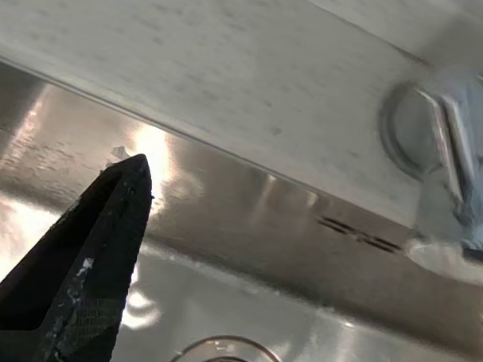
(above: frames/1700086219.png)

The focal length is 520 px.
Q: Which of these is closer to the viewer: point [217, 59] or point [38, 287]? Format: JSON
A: {"result": "point [38, 287]"}
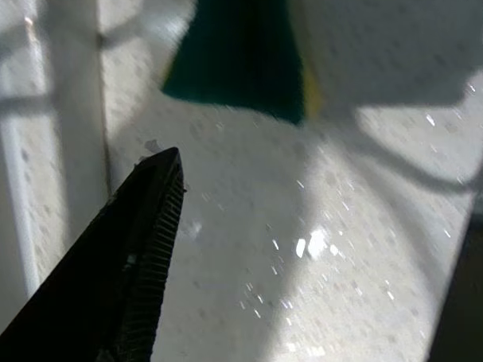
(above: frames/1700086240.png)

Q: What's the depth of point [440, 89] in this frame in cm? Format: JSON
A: {"result_cm": 19.8}
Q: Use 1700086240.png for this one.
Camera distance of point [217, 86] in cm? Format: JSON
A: {"result_cm": 18.7}
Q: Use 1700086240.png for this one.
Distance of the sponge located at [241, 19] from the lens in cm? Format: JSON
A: {"result_cm": 18.2}
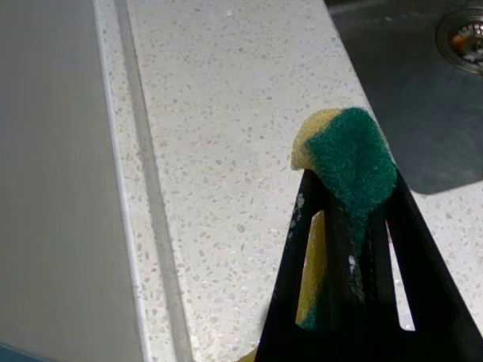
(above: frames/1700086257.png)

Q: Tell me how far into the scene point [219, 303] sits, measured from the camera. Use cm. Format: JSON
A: {"result_cm": 32.0}
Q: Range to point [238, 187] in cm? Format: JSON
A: {"result_cm": 35.5}
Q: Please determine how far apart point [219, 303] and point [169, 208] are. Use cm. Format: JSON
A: {"result_cm": 7.4}
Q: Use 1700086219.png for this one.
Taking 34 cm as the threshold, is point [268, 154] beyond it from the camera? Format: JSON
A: {"result": false}
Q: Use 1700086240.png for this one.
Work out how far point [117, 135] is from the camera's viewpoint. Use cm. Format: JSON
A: {"result_cm": 21.9}
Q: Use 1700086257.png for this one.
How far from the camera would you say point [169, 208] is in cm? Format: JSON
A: {"result_cm": 35.3}
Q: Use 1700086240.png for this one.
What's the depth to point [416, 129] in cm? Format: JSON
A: {"result_cm": 20.7}
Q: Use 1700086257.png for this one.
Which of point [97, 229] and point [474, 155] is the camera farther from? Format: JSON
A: {"result": "point [474, 155]"}
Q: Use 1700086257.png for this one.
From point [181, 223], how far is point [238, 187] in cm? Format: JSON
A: {"result_cm": 4.5}
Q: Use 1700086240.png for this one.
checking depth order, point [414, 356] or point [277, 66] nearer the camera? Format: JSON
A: {"result": "point [277, 66]"}
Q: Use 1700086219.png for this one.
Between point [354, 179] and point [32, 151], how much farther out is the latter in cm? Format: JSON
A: {"result_cm": 6.6}
